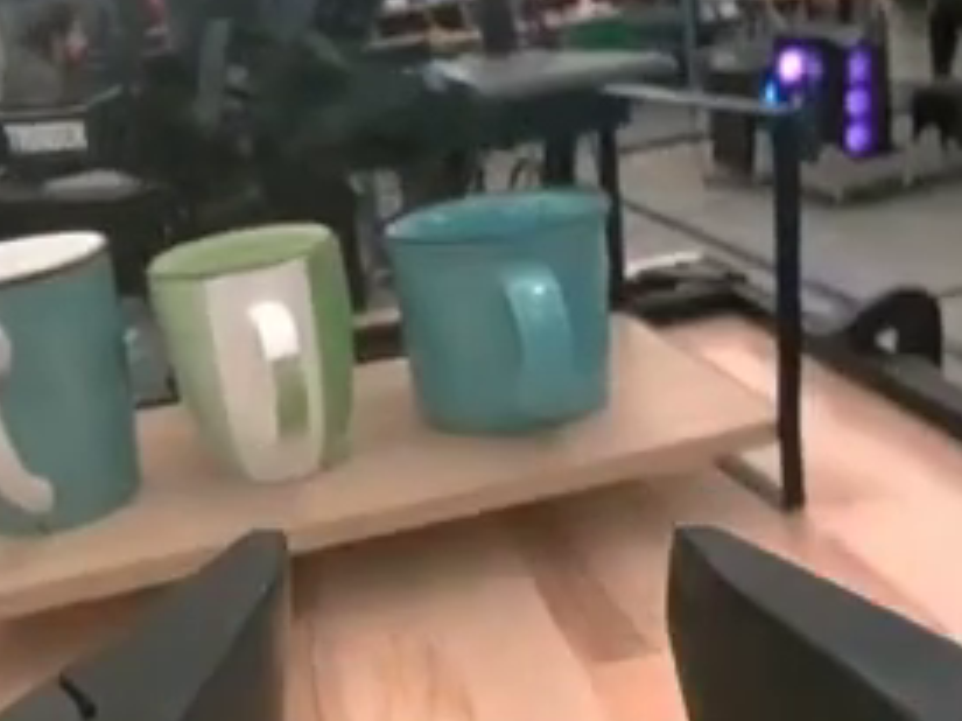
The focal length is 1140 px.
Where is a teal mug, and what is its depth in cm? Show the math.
Position in the image: (494, 257)
Edges: (402, 325), (607, 302)
Size in pixels = √((607 − 402)² + (325 − 302)²) = 206 px
True size ≈ 9.5 cm
Distance = focal length × true size ÷ size in pixels = 1140 × 9.5 ÷ 206 = 52.6 cm
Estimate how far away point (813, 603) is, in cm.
8.5
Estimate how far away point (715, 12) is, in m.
5.074
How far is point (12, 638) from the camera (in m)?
0.512
